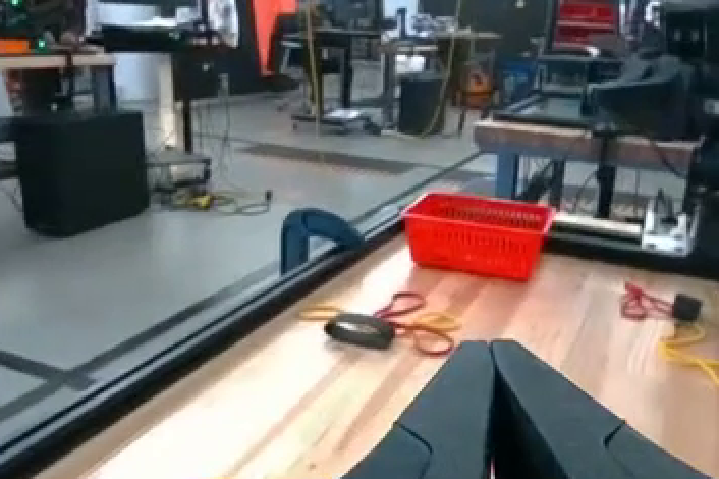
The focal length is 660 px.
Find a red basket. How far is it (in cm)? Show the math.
Pixel: (473, 233)
Endpoints: (406, 225), (540, 244)
Span in the image = sqrt((540 - 406)^2 + (244 - 225)^2) = 135 px
Actual span: about 13.7 cm
Depth = focal length * actual span / span in the image = 660 * 13.7 / 135 = 67.0 cm
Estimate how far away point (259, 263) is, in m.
3.08
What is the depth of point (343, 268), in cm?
67.4
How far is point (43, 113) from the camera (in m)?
3.25
